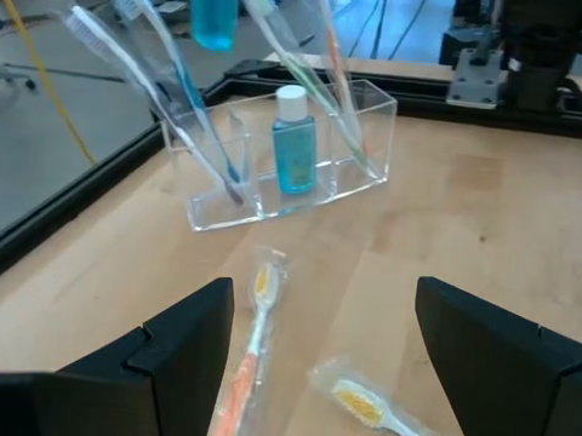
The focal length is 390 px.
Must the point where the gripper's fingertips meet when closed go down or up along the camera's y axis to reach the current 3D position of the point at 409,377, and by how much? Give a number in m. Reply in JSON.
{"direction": "down", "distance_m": 0.070}

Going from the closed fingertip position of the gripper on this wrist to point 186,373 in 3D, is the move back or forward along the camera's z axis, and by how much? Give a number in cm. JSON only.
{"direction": "back", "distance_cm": 3.8}

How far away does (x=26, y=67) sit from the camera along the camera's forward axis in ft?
11.543

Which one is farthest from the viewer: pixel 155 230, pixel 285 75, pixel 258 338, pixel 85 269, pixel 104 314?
pixel 285 75

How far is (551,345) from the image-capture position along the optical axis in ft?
0.220

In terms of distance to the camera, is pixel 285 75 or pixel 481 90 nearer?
pixel 481 90

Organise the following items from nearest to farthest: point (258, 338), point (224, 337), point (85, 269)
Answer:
1. point (224, 337)
2. point (258, 338)
3. point (85, 269)

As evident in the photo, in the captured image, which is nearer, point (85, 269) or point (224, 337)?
point (224, 337)

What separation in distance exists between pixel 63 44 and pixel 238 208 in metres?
4.665

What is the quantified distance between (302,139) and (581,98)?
30.3cm

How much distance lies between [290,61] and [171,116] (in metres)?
0.107

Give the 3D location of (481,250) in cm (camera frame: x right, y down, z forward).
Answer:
(14.1, 2.4, 29.2)

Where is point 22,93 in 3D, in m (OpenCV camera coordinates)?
(-2.115, -0.978, 3.045)

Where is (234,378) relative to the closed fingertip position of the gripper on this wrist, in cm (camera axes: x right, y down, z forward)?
(-4.2, 7.3, 11.6)

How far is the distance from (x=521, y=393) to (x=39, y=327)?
289 mm

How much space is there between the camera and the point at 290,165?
323mm

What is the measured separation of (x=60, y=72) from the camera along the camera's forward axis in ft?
11.147

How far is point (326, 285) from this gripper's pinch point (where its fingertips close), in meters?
0.169

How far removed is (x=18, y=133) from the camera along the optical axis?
251.1 centimetres

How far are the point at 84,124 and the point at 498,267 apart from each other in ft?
9.221

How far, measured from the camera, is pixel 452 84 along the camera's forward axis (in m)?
0.468

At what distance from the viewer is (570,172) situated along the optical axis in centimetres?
36.0

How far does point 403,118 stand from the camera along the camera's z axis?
0.461 metres

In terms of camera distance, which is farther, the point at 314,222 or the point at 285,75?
the point at 285,75

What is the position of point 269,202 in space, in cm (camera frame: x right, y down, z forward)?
(-1.8, -1.3, 33.8)

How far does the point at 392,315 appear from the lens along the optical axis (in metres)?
0.253

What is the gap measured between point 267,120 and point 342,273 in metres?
0.257
